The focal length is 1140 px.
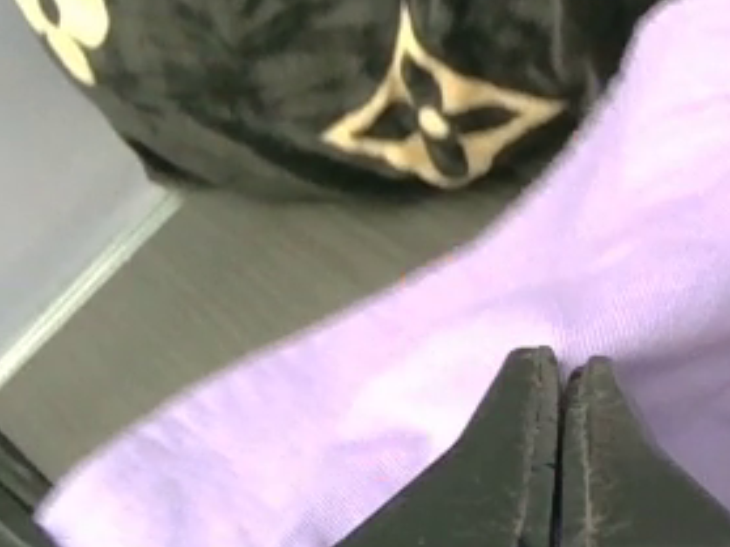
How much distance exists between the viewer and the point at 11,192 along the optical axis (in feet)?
3.00

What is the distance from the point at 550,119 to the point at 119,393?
36.5 centimetres

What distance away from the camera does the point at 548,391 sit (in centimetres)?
12.5

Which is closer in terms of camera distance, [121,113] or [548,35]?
[548,35]

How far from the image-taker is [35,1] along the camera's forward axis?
722mm

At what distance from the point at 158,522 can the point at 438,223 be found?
20.67 inches

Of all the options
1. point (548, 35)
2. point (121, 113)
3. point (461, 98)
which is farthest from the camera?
point (121, 113)

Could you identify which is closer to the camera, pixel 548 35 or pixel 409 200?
pixel 548 35

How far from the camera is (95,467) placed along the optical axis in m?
0.26

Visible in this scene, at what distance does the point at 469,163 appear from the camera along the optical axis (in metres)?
0.67

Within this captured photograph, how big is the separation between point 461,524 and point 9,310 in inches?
35.76

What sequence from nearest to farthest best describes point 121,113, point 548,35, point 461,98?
point 548,35 < point 461,98 < point 121,113

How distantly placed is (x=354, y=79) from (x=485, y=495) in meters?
0.56

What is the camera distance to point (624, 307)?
152 mm

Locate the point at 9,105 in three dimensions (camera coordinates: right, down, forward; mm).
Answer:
(-253, -123, 885)

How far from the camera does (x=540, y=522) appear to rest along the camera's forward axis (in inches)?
3.54

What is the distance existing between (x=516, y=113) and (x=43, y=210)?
1.492 feet

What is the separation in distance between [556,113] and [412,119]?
8.7 centimetres

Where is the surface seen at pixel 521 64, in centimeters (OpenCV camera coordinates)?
(8.2, -10.9, 58.0)

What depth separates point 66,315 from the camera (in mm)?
883

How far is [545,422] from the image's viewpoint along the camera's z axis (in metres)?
0.11

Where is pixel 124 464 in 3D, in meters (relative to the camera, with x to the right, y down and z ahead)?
(-0.049, 0.040, 0.252)
